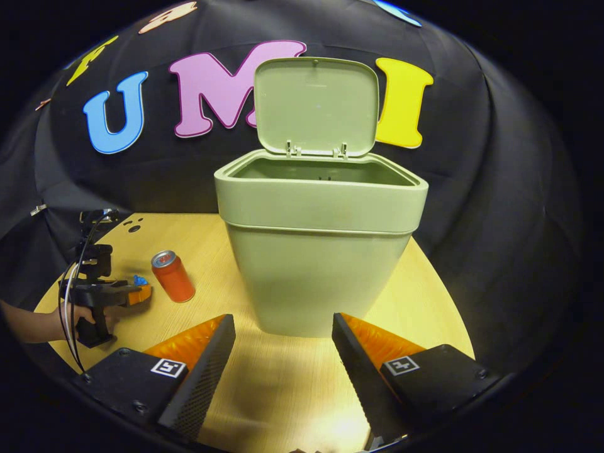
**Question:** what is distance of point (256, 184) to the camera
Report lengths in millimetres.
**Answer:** Estimated at 86 mm.

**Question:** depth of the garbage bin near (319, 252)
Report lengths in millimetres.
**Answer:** It's about 108 mm away.

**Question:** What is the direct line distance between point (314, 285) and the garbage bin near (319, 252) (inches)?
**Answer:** 1.3 in or so.

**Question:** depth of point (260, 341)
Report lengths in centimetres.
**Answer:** Looks like 17.6 cm.

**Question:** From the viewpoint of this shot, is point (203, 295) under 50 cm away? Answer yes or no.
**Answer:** yes

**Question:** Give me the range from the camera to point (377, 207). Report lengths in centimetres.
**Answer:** Looks like 9.0 cm.

